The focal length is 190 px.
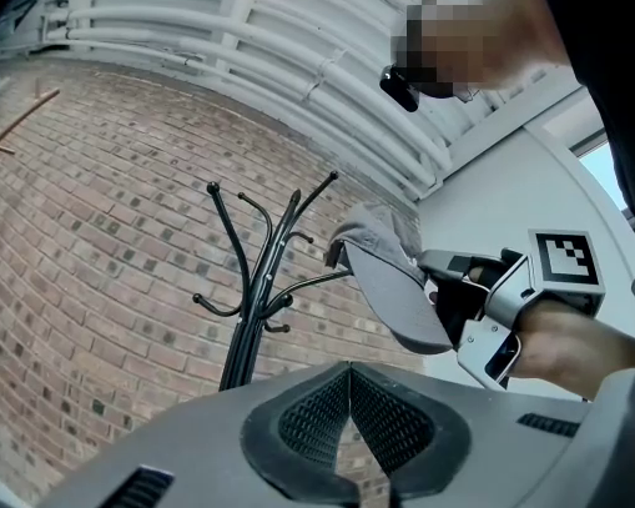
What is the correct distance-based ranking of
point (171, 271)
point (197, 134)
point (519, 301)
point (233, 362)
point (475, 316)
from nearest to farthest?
1. point (519, 301)
2. point (475, 316)
3. point (233, 362)
4. point (171, 271)
5. point (197, 134)

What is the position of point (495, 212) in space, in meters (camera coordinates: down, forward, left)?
(-0.287, 0.858, -1.089)

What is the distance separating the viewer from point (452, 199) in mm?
1217

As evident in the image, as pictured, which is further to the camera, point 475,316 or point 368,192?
point 368,192

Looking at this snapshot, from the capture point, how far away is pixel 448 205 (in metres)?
1.225

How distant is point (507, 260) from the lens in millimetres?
115

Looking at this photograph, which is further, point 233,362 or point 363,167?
point 363,167

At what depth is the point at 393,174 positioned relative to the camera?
3.981 ft

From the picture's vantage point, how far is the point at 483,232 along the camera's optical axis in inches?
35.12

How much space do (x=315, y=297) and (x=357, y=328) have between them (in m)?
0.234

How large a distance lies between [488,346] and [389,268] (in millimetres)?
115

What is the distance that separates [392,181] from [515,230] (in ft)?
3.144

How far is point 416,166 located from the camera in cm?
110.9

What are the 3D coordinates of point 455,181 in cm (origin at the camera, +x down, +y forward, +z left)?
(-62.1, 124.6, -109.8)

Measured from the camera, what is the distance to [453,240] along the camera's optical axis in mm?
1066

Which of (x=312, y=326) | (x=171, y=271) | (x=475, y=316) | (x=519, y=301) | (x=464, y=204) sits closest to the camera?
(x=519, y=301)

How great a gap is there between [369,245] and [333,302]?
0.602 meters

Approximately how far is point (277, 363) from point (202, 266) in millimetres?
401

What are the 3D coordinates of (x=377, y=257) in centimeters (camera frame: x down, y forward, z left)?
(0.3, 18.7, -6.1)

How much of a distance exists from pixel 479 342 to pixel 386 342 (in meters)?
0.786

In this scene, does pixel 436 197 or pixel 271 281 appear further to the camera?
pixel 436 197

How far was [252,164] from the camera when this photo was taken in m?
0.864

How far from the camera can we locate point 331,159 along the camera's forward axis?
118.9 centimetres
